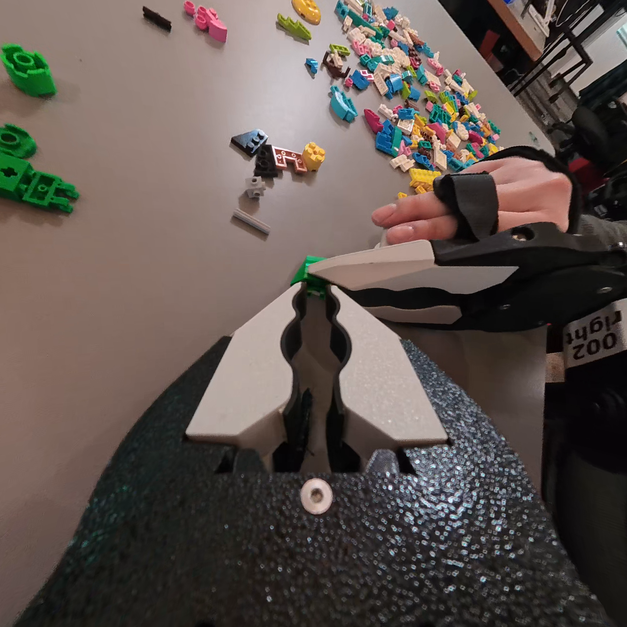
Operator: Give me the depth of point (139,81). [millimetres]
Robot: 156 mm
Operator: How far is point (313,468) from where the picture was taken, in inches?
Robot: 5.3 in
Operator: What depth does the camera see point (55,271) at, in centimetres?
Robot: 11.0 cm
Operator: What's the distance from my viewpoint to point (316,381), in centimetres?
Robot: 14.9 cm
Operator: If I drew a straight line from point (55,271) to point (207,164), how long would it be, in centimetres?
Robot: 9.9 cm
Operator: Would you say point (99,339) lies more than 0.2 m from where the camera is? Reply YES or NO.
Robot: NO
